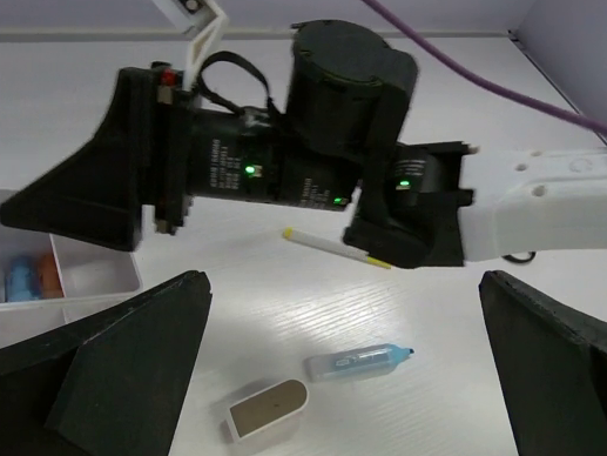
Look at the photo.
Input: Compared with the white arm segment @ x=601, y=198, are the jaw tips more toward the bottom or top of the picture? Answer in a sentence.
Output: The jaw tips are nearer the bottom of the picture than the white arm segment @ x=601, y=198.
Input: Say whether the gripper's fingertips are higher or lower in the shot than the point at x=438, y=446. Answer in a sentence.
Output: The gripper's fingertips are higher in the shot.
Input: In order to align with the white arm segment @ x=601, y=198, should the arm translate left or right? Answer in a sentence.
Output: To grasp the white arm segment @ x=601, y=198, the jaws have to slide right.
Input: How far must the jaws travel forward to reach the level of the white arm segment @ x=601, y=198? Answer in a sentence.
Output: The forward offset of the white arm segment @ x=601, y=198 from the gripper's fingertips along the gripper's pointing direction is 9.0 centimeters.
